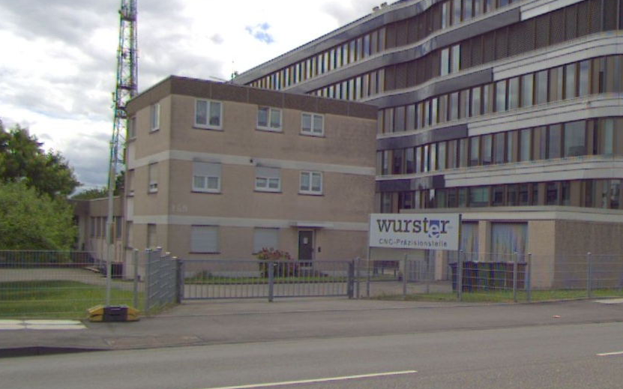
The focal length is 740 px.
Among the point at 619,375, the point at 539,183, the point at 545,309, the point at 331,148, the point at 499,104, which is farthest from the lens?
the point at 499,104

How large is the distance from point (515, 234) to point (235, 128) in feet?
52.9

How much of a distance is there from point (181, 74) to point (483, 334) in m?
27.2

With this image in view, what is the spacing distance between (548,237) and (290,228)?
16.5 meters

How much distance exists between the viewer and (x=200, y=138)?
3646 centimetres

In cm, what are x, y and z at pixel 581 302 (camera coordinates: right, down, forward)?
(616, 236, 1613)

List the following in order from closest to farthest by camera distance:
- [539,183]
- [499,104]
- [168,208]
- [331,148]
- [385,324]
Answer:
1. [385,324]
2. [168,208]
3. [331,148]
4. [539,183]
5. [499,104]

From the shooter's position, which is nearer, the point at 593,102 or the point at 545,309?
the point at 545,309

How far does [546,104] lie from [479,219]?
19965mm

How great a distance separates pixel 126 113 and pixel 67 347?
3481 cm

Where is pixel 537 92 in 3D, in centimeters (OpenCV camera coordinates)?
(1468, -641, 4688)

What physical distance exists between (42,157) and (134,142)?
1121cm

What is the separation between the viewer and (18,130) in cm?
2976

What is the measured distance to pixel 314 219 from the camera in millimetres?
37834

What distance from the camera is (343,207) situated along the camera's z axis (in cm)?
3970

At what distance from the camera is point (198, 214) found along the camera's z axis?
119 feet

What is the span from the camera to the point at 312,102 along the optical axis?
3905 cm

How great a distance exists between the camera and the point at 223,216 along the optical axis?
36.8m

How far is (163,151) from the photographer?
35.8 metres

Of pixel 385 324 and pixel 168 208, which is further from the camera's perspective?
pixel 168 208

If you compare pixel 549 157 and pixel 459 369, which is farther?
pixel 549 157

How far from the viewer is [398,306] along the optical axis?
48.4 feet

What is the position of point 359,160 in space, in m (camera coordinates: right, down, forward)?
(2.66, -1.78, 40.20)
